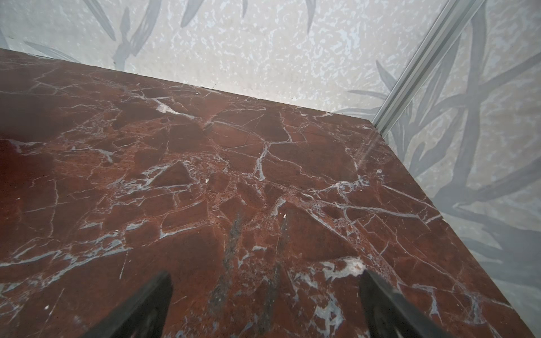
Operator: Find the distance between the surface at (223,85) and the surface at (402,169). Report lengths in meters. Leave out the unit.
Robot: 0.390
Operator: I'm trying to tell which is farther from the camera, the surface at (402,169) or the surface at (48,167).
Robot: surface at (402,169)
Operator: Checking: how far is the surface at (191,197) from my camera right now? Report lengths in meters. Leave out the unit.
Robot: 0.215
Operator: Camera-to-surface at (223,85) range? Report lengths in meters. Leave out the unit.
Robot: 0.425
